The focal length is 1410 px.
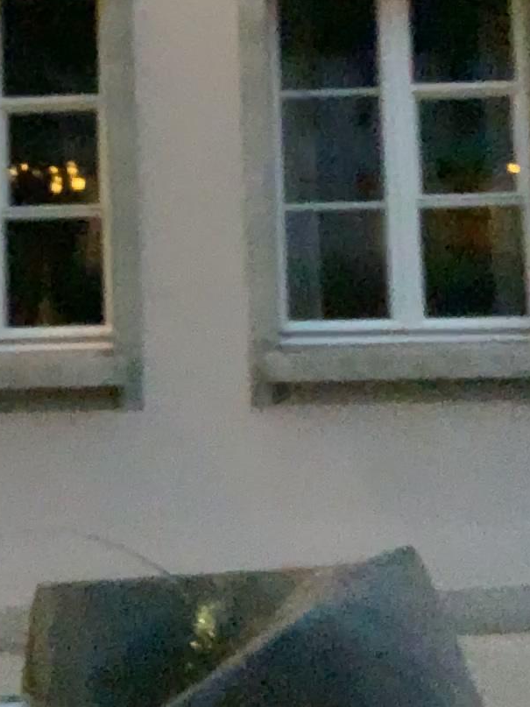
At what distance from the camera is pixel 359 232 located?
16.0 feet

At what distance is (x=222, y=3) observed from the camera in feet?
15.3

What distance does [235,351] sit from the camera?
15.3 feet

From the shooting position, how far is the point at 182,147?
4646 mm

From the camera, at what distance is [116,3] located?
466 cm

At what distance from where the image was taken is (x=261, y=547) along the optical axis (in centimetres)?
470

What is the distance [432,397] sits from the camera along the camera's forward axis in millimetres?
4699

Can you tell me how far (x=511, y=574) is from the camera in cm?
469
